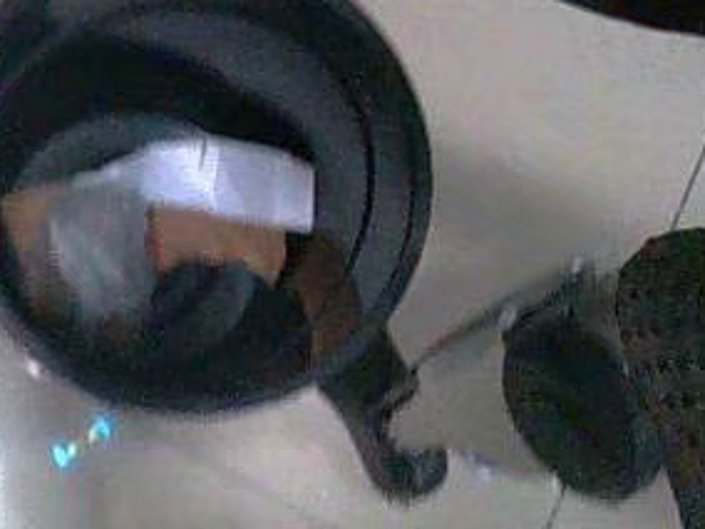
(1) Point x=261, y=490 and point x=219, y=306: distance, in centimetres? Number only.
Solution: 15.3
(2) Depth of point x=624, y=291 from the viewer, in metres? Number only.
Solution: 0.107
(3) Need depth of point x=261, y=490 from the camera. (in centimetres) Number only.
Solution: 69.8
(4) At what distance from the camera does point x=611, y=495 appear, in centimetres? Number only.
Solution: 41.9
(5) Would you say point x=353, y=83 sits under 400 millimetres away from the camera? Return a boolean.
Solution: false
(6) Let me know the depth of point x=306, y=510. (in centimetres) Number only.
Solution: 70.7
